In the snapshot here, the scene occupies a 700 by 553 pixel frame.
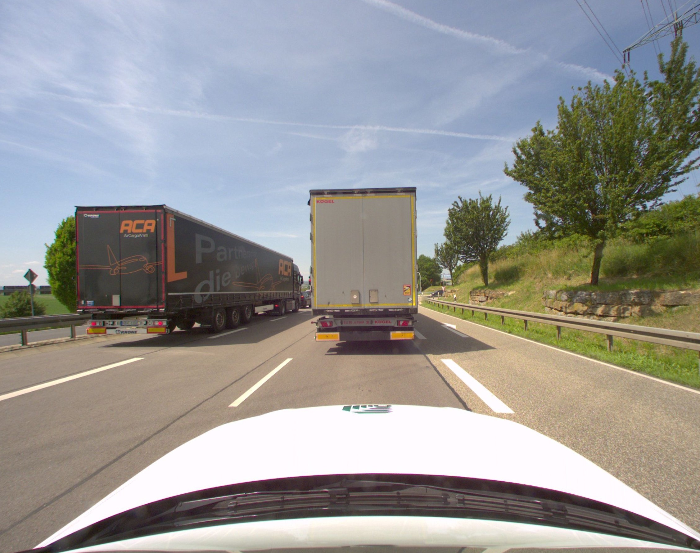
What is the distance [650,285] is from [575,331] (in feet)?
8.32

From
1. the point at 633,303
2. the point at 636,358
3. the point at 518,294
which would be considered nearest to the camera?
the point at 636,358

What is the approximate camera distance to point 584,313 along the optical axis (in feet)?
34.6

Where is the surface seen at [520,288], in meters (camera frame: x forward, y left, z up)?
(19.04, -11.06, -0.75)

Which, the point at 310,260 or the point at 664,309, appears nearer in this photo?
the point at 310,260

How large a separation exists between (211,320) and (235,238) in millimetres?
3748

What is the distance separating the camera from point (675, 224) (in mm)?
11980

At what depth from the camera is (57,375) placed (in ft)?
19.4

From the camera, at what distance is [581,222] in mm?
9691

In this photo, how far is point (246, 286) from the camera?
46.2 feet

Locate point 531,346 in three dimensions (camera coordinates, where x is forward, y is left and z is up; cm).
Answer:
(800, -501, -190)

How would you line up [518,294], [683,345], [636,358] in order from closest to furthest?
[683,345]
[636,358]
[518,294]

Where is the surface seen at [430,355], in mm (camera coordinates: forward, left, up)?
(6857, -1871, -1830)

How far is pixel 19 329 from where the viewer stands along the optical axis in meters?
8.33

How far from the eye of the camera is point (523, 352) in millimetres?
7189

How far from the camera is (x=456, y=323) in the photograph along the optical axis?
559 inches

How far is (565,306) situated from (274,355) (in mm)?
11116

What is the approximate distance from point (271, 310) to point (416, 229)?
14247 mm

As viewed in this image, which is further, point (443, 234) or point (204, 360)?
point (443, 234)

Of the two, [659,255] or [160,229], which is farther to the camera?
[659,255]

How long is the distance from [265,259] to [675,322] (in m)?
16.0

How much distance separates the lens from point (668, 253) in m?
10.7

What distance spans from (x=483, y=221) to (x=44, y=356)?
872 inches
